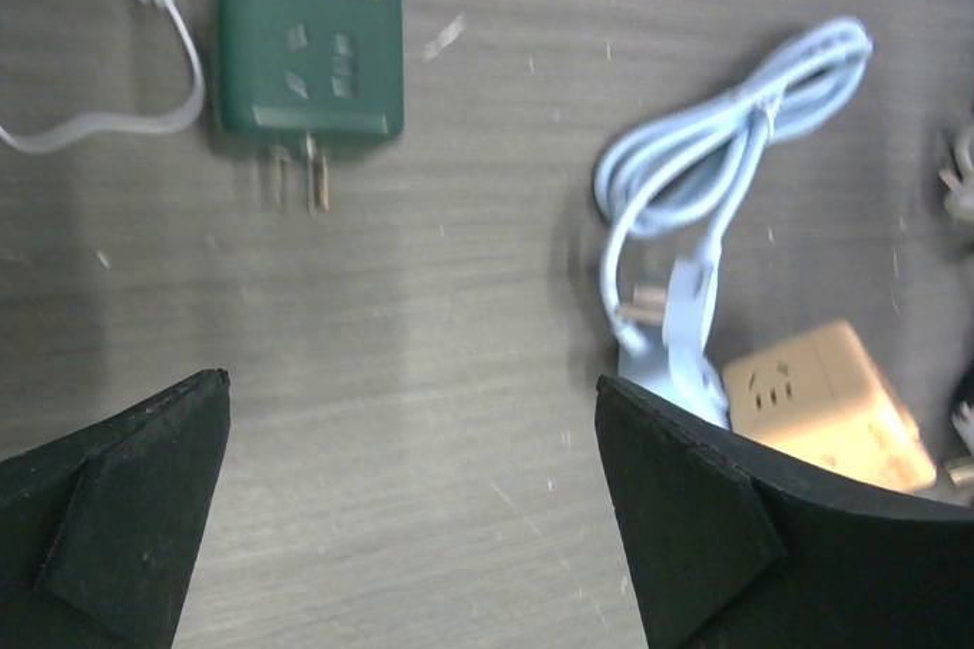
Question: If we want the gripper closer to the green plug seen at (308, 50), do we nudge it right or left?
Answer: left

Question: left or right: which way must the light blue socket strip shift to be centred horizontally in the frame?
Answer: left

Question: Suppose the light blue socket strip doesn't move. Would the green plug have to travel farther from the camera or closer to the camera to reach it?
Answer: farther

